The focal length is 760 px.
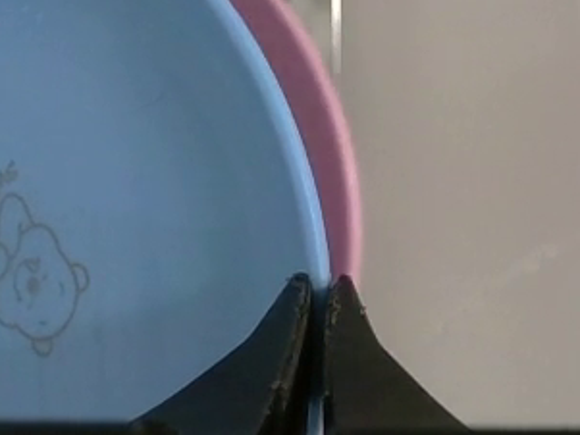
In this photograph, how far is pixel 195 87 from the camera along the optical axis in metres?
0.173

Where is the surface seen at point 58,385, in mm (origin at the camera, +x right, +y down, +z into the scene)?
(-58, 43, 197)

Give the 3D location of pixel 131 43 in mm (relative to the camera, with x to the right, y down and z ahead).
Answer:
(-36, -41, 179)

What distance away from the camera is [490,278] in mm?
471

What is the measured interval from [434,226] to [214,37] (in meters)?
0.348

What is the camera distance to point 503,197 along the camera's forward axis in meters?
0.458

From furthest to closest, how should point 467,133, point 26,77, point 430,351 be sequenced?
point 430,351
point 467,133
point 26,77

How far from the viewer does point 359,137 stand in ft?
1.717

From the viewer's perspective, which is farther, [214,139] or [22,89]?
[22,89]

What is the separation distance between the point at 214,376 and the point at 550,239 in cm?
38.5

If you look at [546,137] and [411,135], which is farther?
[411,135]

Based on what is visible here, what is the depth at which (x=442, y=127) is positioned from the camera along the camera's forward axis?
48.0 centimetres

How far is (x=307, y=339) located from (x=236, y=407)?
32 millimetres

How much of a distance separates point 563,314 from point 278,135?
0.337 m

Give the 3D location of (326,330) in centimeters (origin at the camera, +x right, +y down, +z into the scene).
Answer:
(0.6, 1.7, 11.1)

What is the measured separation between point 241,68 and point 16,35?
66 millimetres

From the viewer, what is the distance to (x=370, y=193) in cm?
52.4

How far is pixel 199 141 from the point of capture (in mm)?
175

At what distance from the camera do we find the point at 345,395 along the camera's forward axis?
86 mm

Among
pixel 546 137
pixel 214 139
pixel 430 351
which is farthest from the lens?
pixel 430 351

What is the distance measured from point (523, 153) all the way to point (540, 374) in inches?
5.40

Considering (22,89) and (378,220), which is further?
(378,220)

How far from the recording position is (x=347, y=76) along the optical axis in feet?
1.715
